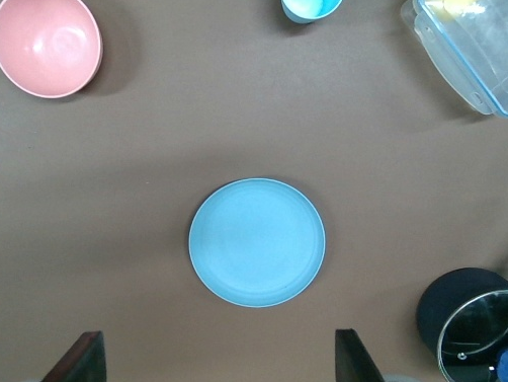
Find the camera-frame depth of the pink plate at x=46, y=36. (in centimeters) 52.2 cm
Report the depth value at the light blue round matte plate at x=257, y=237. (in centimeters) 59.6 cm
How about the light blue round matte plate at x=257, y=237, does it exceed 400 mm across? no
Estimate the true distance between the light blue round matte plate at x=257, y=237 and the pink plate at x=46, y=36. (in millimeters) 405 mm
